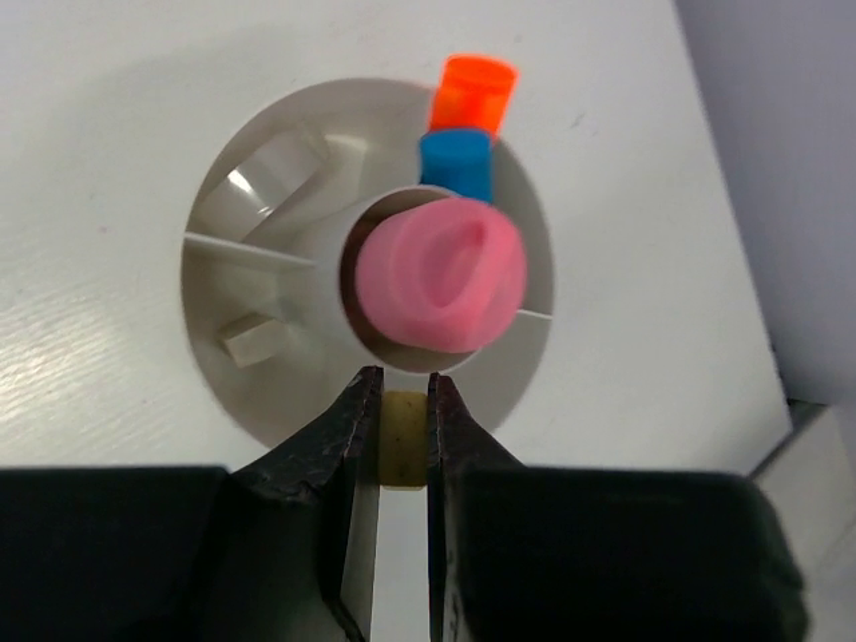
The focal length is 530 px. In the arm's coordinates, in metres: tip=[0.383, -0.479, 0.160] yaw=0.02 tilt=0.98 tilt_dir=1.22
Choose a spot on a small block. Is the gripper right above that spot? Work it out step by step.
Small block: at (250, 340)
Spot straight below the gripper: (325, 365)
Error right in the image ≈ -0.034 m
Error up in the image ≈ 0.011 m
Image right, in the arm's axes = (cos(yaw), sin(yaw)) = (cos(0.02), sin(0.02)) = (1.000, 0.020)
Image up, in the arm's axes = (-sin(yaw), cos(yaw)) = (-0.020, 1.000)
Move = error right × image right + error up × image up = -0.034 × (1.000, 0.020) + 0.011 × (-0.020, 1.000) = (-0.034, 0.010) m
Target = tip + move = (0.383, -0.479) + (-0.034, 0.010) = (0.349, -0.469) m
Length of the move = √((-0.034)² + 0.010²) = 0.035 m
Lined up (within 0.02 m)? 0.035 ≥ 0.02, so no
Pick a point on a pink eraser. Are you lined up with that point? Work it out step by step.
Pink eraser: at (442, 268)
Spot straight below the gripper: (325, 365)
Error right in the image ≈ 0.000 m
Error up in the image ≈ 0.031 m
Image right, in the arm's axes = (cos(yaw), sin(yaw)) = (cos(0.02), sin(0.02)) = (1.000, 0.020)
Image up, in the arm's axes = (-sin(yaw), cos(yaw)) = (-0.020, 1.000)
Move = error right × image right + error up × image up = 0.000 × (1.000, 0.020) + 0.031 × (-0.020, 1.000) = (-0.001, 0.031) m
Target = tip + move = (0.383, -0.479) + (-0.001, 0.031) = (0.382, -0.448) m
Length of the move = √((-0.001)² + 0.031²) = 0.031 m
Lined up (within 0.02 m)? 0.031 ≥ 0.02, so no
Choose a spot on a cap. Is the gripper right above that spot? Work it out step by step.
Cap: at (452, 154)
Spot straight below the gripper: (325, 365)
Error right in the image ≈ 0.027 m
Error up in the image ≈ 0.076 m
Image right, in the arm's axes = (cos(yaw), sin(yaw)) = (cos(0.02), sin(0.02)) = (1.000, 0.020)
Image up, in the arm's axes = (-sin(yaw), cos(yaw)) = (-0.020, 1.000)
Move = error right × image right + error up × image up = 0.027 × (1.000, 0.020) + 0.076 × (-0.020, 1.000) = (0.025, 0.077) m
Target = tip + move = (0.383, -0.479) + (0.025, 0.077) = (0.408, -0.402) m
Length of the move = √(0.025² + 0.077²) = 0.081 m
Lined up (within 0.02 m)? 0.081 ≥ 0.02, so no
